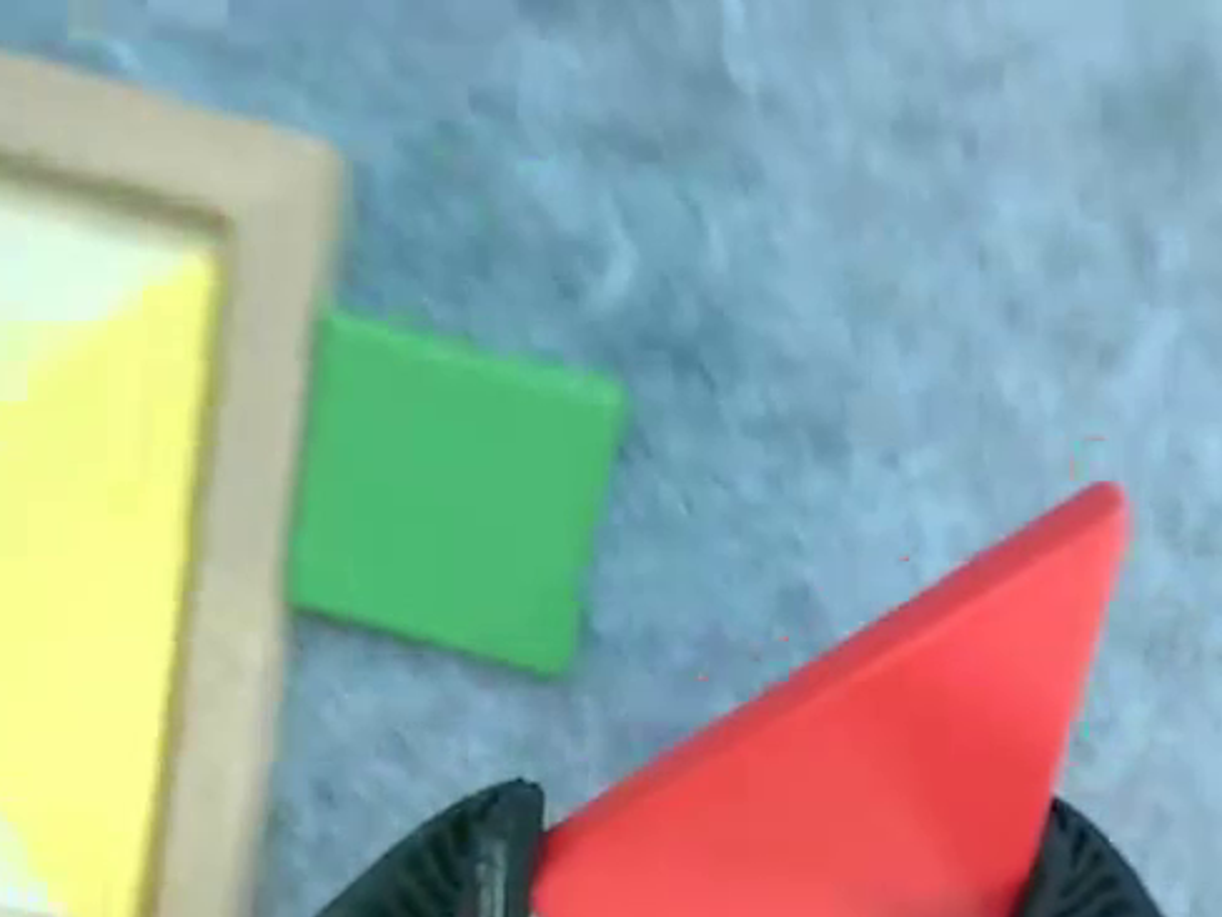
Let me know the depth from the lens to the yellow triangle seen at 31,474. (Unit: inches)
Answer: Along the camera's viewing axis, the yellow triangle seen at 31,474 is 5.1 in out.
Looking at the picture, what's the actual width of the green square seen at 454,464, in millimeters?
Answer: The width across the green square seen at 454,464 works out to 34 mm.
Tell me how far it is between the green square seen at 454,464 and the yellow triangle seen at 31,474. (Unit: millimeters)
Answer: The yellow triangle seen at 31,474 lies at a distance from the green square seen at 454,464 of about 49 mm.
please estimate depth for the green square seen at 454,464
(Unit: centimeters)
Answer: The camera is separated from the green square seen at 454,464 by 12.9 cm.
